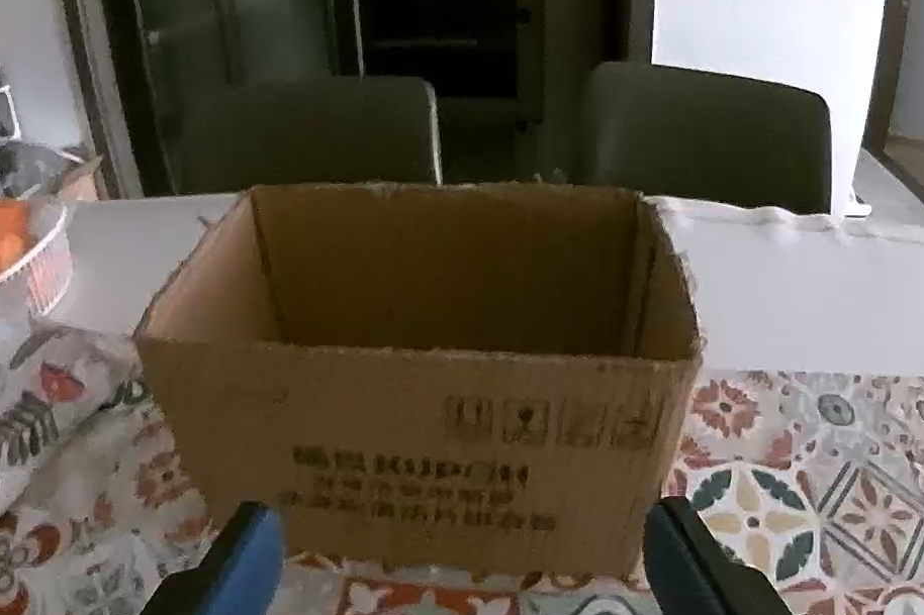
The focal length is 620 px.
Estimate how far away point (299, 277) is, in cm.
37.9
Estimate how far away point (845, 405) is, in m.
0.396
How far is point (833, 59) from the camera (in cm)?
120.9
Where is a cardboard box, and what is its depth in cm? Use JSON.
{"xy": [453, 377], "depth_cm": 22.4}
